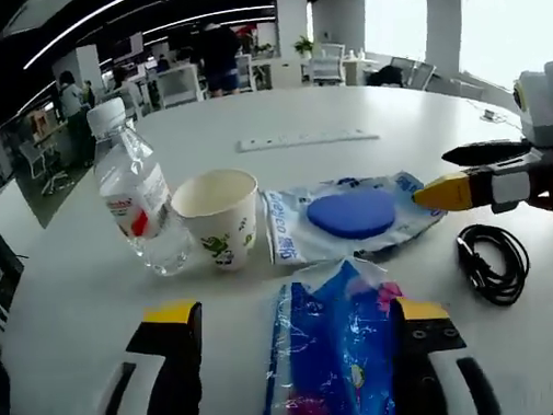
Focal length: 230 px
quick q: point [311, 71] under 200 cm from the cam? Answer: No.
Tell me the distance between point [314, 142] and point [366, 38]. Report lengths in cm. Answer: 416.2 cm.
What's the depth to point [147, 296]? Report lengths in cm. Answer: 20.1 cm.
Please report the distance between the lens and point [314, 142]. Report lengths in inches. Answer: 17.3 in.
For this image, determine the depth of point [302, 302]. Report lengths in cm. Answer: 17.5 cm.
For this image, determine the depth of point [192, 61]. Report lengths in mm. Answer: 2050 mm.
